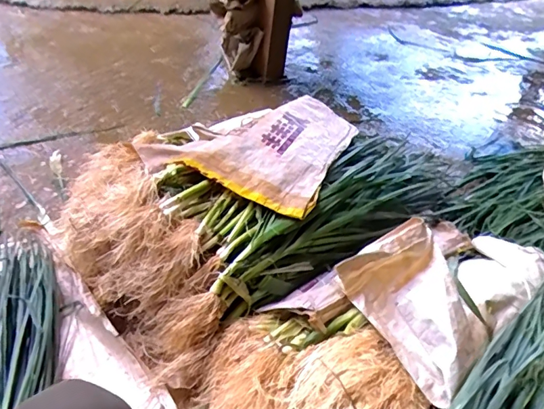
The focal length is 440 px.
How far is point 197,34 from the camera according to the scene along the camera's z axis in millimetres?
2108

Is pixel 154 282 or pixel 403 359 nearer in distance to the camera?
pixel 403 359

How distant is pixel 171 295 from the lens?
0.746m

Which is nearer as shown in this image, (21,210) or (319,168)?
(319,168)

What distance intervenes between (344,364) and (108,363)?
1.466 ft

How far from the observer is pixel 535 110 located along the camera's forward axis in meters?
1.969

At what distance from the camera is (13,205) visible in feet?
3.441

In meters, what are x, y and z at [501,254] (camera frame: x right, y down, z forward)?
(0.466, 0.101, 0.890)

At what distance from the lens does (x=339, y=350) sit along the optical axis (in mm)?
635

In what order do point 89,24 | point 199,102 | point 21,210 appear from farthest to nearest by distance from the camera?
point 89,24
point 199,102
point 21,210

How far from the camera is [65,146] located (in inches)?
50.07

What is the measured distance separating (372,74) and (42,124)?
1.388 metres

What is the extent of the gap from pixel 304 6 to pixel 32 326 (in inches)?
93.15

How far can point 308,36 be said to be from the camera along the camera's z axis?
7.415 feet

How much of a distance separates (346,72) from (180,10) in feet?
3.009

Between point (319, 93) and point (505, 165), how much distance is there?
763 millimetres

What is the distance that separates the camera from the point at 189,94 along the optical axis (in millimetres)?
1649

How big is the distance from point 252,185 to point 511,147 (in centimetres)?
112.7

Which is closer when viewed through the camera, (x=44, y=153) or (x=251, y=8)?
(x=44, y=153)

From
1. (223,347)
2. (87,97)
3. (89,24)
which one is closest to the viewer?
(223,347)

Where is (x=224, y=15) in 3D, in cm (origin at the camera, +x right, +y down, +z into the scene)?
(-17.9, -71.8, 166.6)

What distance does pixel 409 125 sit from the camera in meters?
1.730

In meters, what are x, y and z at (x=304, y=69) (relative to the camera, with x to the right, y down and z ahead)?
(0.146, -0.612, 1.988)
